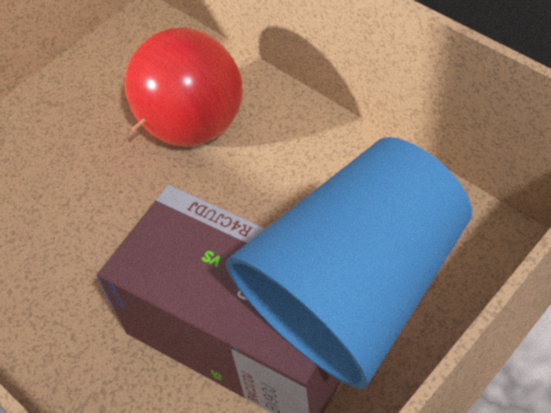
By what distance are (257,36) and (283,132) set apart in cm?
7.8

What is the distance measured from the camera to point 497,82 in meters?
0.443

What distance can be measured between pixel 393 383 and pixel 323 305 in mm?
155

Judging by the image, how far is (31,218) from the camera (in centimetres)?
53.3

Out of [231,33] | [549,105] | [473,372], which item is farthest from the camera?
[231,33]

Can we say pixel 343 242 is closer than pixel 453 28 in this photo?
Yes

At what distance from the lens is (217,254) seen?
42.1 cm

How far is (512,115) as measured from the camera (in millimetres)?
452

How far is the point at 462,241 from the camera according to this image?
1.633 ft

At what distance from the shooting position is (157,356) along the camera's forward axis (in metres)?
0.469

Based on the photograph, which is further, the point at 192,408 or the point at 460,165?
the point at 460,165

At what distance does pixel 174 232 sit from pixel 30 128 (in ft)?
0.666

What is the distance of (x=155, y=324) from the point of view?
1.420 ft

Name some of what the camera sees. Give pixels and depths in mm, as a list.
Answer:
- box [205,307]: 404 mm

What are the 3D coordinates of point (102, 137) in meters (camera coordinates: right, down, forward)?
(-0.122, -0.049, 0.568)

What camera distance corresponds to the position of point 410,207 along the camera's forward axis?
0.339 meters

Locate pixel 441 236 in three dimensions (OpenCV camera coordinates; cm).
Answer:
(7.1, 1.3, 34.6)

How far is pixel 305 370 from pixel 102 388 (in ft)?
0.459
